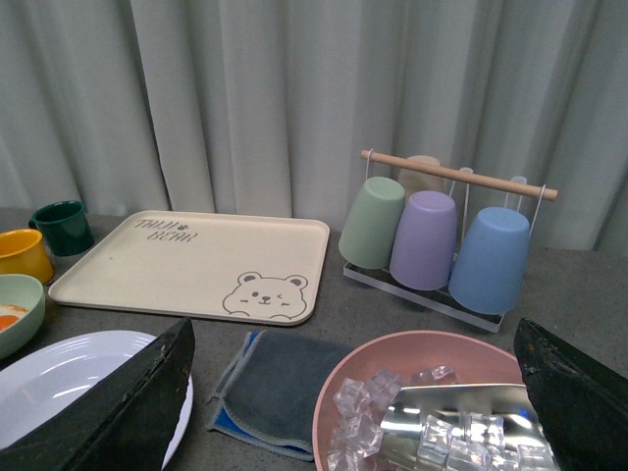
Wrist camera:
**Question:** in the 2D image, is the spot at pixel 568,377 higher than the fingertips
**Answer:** no

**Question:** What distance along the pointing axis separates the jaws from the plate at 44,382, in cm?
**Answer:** 19 centimetres

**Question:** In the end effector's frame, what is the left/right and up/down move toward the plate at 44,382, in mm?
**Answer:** 286 millimetres to the left, 256 millimetres down

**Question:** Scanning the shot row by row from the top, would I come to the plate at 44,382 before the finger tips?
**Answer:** no

